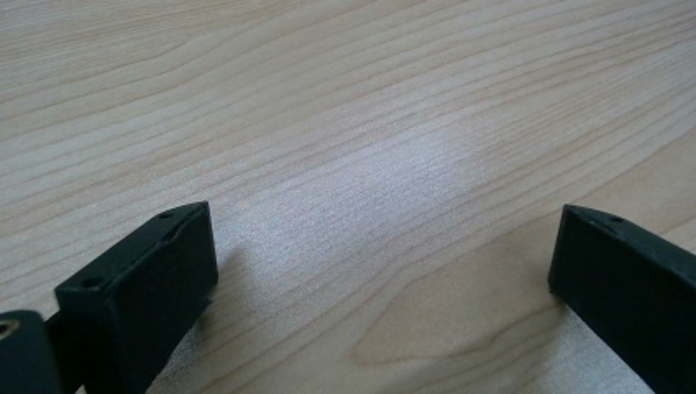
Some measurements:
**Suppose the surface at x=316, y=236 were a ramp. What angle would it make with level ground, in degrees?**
0

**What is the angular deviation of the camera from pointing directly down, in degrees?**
26

